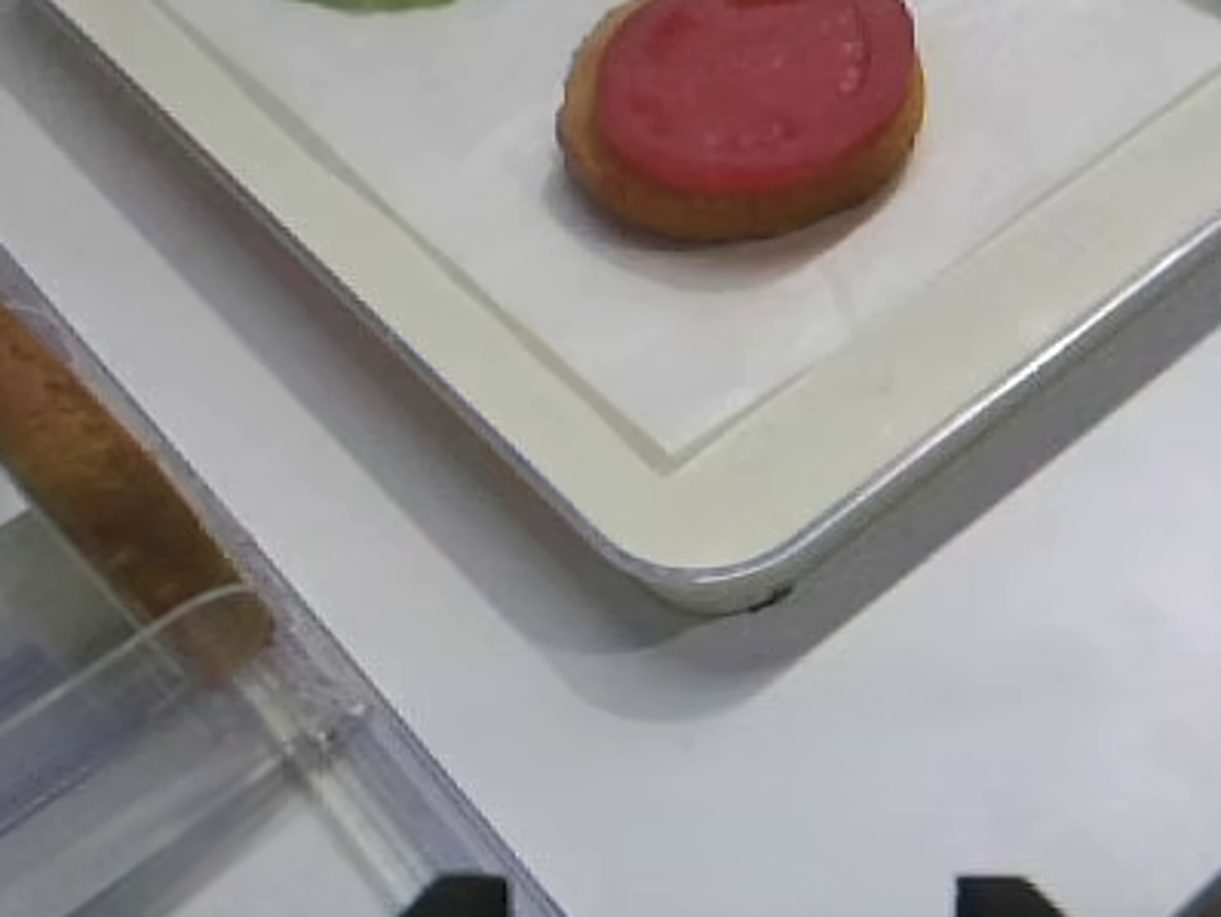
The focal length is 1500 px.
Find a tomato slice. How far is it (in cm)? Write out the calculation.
Location: (756, 72)
Edge pixels: (599, 81), (909, 81)
Size in pixels = 909 − 599 = 310 px
Real size ≈ 8.0 cm
Distance from the camera = focal length × real size ÷ size in pixels = 1500 × 8.0 ÷ 310 = 38.7 cm
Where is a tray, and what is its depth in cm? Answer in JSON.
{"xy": [1032, 338], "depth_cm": 36.0}
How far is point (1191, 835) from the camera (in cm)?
29.3
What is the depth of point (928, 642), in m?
0.322
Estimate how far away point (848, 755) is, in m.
0.309
